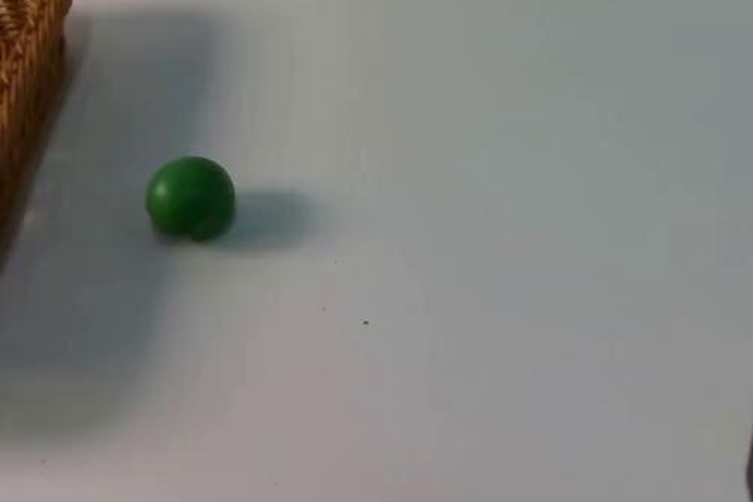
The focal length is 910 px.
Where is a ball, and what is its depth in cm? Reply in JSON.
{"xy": [191, 197], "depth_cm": 45.8}
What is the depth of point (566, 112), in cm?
53.1
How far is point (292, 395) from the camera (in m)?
0.420
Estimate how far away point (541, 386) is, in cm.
41.4
